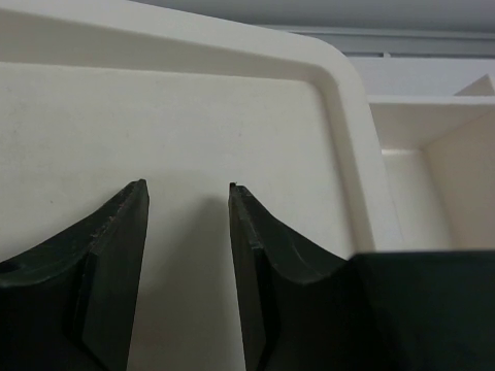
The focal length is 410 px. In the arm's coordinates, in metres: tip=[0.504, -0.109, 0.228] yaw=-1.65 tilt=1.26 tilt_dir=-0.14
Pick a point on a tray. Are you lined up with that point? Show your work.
Tray: pixel (129, 103)
Spot straight below the gripper: (180, 203)
Error right in the image ≈ -0.022 m
Error up in the image ≈ 0.041 m
Image right, in the arm's axes = (cos(yaw), sin(yaw)) = (cos(-1.65), sin(-1.65)) = (-0.079, -0.997)
Image up, in the arm's axes = (-sin(yaw), cos(yaw)) = (0.997, -0.079)
Move = error right · image right + error up · image up = -0.022 · (-0.079, -0.997) + 0.041 · (0.997, -0.079) = (0.043, 0.019) m
New position = tip + move = (0.504, -0.109) + (0.043, 0.019) = (0.547, -0.090) m
Distance to move = √(0.043² + 0.019²) = 0.047 m
Lined up (within 0.02 m)? 0.047 ≥ 0.02, so no
